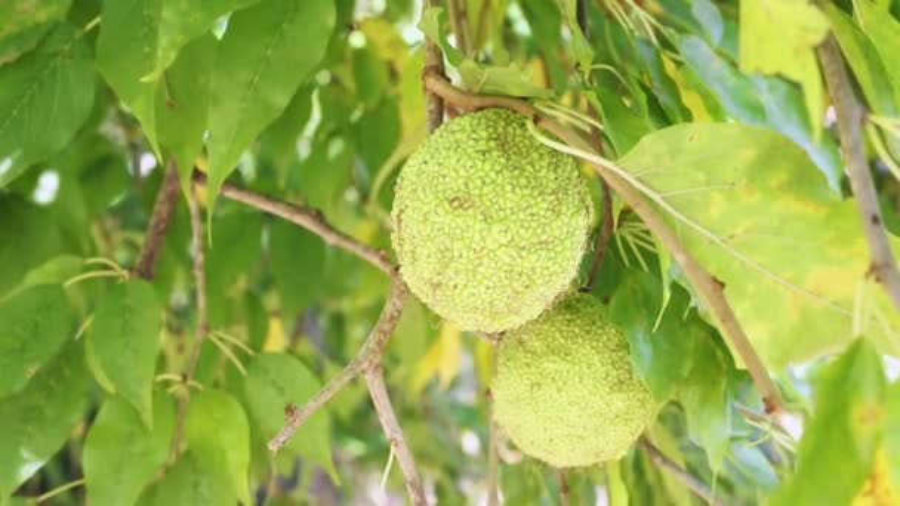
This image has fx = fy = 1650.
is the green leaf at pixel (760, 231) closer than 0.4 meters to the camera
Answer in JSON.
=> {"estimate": false}
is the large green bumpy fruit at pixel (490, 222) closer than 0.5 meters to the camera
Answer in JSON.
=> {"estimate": false}
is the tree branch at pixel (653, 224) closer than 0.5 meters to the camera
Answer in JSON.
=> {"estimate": false}
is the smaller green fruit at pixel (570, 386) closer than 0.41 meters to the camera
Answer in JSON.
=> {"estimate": false}
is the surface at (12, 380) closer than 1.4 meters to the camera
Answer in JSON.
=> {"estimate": true}
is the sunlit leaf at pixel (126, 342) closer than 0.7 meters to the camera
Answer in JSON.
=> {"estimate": false}
